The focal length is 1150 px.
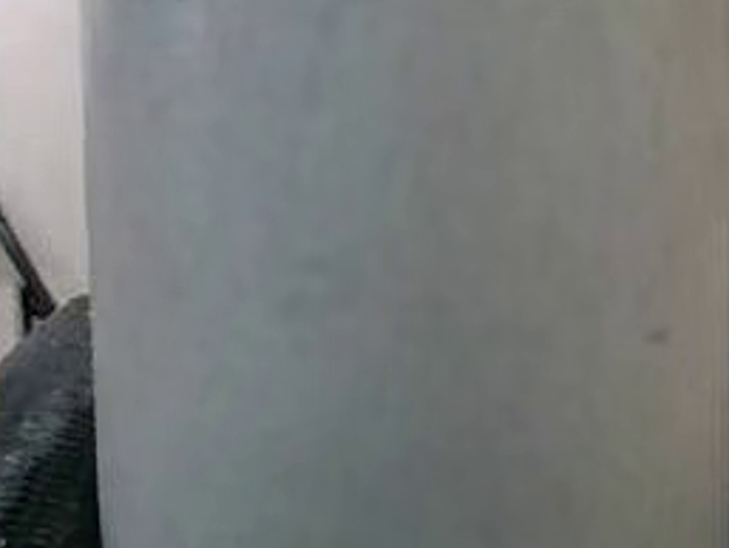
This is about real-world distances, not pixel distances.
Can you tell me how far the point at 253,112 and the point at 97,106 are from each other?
0.011 meters

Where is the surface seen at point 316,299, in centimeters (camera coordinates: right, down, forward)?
(-0.2, 0.1, 5.5)

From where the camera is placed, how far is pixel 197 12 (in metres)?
0.055

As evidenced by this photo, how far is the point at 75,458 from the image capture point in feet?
0.220

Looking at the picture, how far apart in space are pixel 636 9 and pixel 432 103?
1.2 centimetres

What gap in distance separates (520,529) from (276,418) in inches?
0.51

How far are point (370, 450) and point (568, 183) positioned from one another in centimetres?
1.6

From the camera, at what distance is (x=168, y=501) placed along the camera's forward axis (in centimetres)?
6.0

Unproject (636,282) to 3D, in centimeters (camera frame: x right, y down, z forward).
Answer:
(1.3, 0.0, 5.9)

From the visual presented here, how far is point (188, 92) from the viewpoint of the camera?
56 mm

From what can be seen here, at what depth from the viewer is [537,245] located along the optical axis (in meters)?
0.056

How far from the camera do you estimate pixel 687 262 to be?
61 millimetres

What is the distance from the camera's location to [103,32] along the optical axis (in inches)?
2.34

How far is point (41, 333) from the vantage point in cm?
7.6

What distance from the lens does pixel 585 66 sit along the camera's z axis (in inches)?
2.19

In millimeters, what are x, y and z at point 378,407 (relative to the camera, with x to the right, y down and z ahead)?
(1, 6, 56)

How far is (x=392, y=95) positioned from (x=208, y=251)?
0.012 meters

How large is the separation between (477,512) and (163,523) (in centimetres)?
1.6
